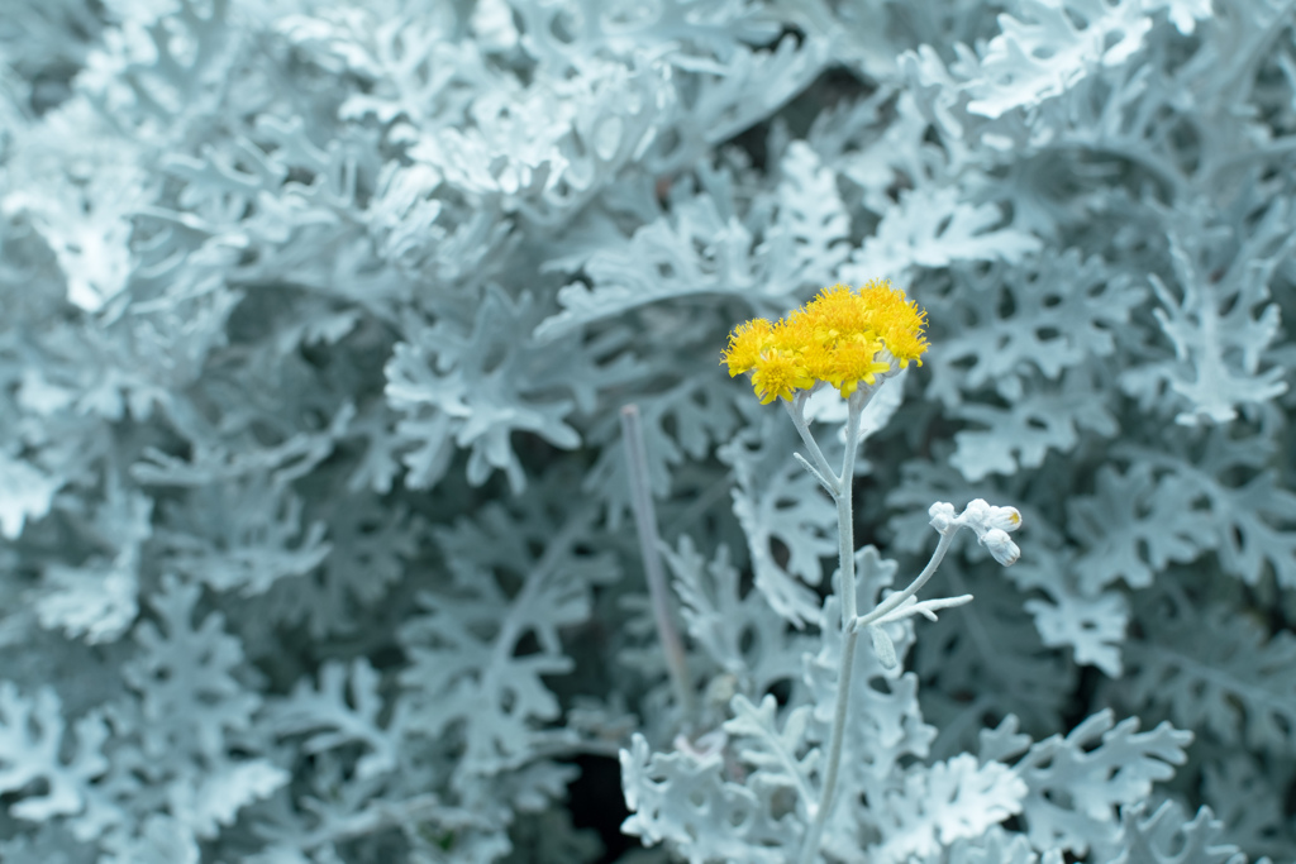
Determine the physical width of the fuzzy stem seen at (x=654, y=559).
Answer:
0.004 meters
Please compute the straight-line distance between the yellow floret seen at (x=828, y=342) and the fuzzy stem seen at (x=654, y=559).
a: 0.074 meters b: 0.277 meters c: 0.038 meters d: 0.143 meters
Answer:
d
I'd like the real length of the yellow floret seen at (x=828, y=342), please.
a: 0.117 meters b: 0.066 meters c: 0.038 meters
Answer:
c
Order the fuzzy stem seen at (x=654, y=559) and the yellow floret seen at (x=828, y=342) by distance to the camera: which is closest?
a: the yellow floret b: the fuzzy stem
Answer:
a
